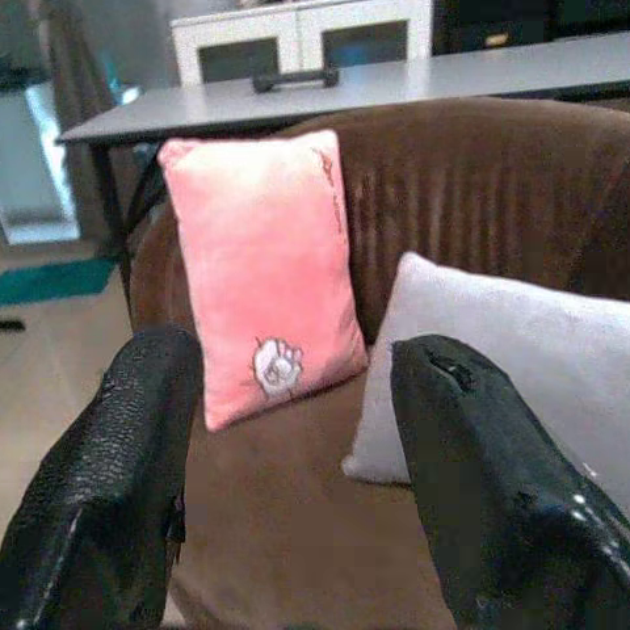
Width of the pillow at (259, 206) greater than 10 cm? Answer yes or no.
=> yes
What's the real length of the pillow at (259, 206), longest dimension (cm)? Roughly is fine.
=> 35
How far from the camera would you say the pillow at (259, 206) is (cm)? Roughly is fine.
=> 69
